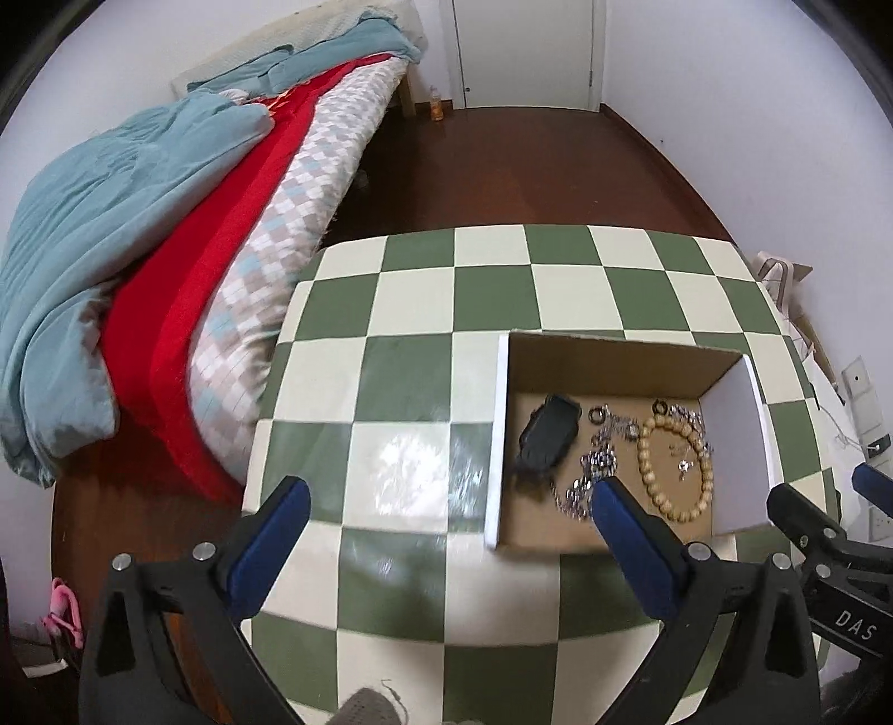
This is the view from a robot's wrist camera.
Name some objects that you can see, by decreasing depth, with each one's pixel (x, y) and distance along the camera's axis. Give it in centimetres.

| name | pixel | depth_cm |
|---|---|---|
| orange bottle | [437, 113] | 152.5 |
| red blanket | [168, 325] | 27.0 |
| beige bead bracelet | [670, 423] | 21.8 |
| white cardboard box | [589, 371] | 21.5 |

